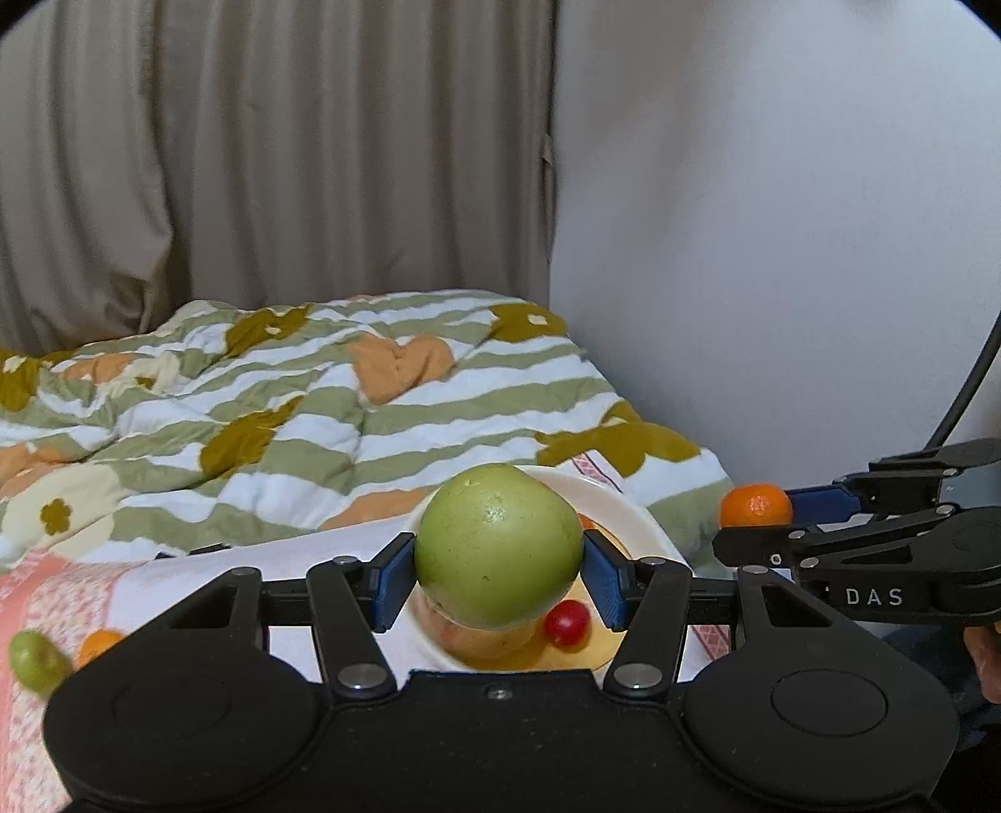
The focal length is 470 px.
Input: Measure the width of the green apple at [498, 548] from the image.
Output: 1.9 inches.
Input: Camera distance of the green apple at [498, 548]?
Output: 4.9 inches.
